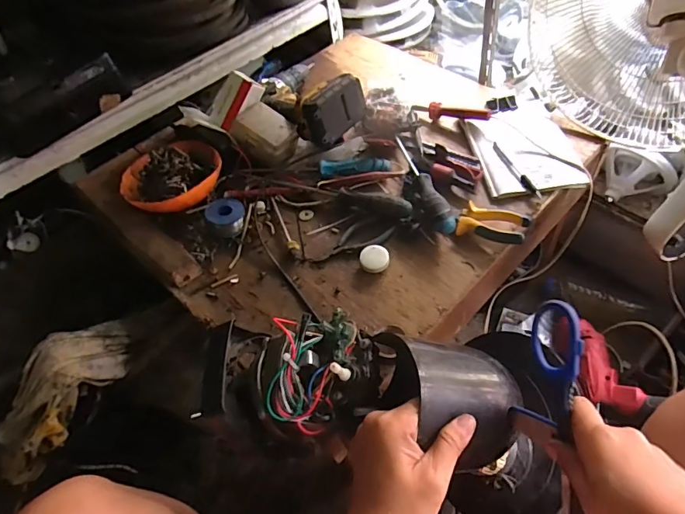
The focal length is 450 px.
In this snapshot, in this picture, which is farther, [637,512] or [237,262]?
[237,262]

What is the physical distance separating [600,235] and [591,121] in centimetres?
32.4

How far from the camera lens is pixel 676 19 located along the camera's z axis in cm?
57.1

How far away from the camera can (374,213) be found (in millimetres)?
674

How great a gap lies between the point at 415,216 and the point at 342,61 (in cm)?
47.2

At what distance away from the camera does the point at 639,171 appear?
0.746 meters

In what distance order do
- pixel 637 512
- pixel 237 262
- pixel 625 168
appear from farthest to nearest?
pixel 625 168, pixel 237 262, pixel 637 512

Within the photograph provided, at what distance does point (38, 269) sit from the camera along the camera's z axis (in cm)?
88.8

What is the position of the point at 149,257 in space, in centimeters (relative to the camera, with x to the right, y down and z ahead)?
(-26.1, 0.0, 64.2)

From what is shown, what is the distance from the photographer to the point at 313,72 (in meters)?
0.937

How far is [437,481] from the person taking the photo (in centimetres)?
30.1

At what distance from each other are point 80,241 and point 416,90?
2.364ft

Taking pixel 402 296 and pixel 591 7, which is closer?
pixel 402 296

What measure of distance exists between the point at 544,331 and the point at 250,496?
59.8cm

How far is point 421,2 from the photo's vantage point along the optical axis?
1.115m

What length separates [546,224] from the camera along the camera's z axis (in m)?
0.717

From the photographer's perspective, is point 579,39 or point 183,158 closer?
point 183,158

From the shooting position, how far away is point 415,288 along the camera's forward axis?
1.958ft

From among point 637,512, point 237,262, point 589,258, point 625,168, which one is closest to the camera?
point 637,512

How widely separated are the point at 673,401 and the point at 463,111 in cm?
53.6

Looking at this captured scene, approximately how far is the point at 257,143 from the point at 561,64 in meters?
0.600

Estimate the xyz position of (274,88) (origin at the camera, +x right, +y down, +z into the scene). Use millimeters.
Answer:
(-120, -303, 827)

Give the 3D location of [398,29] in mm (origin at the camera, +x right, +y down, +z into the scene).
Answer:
(139, -557, 1102)
